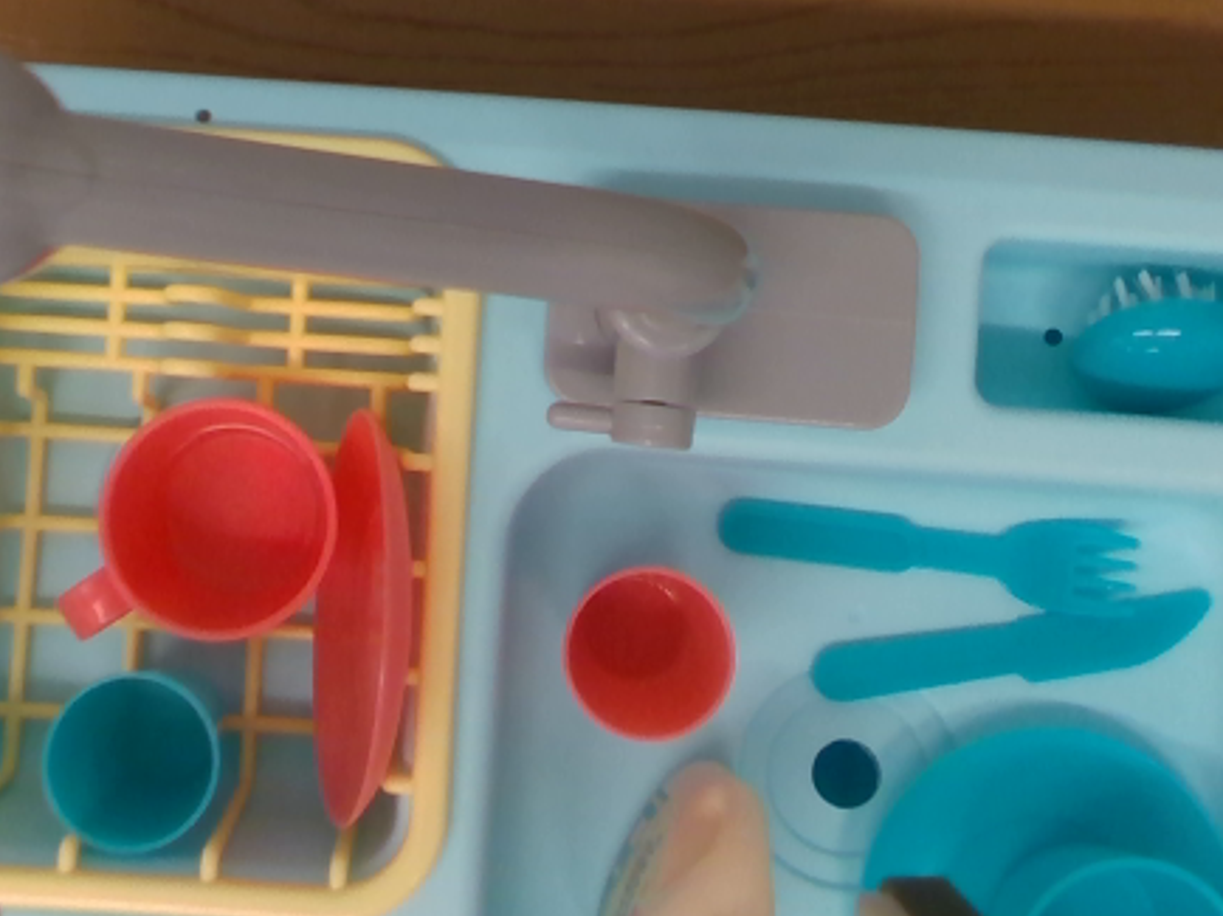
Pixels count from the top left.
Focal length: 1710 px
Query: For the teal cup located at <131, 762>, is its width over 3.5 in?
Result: no
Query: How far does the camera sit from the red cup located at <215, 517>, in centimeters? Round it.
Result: 46 cm
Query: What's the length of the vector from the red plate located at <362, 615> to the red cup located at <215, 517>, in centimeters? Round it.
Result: 7 cm
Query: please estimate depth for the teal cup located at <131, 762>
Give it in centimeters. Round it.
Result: 44 cm
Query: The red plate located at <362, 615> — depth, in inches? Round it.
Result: 16 in
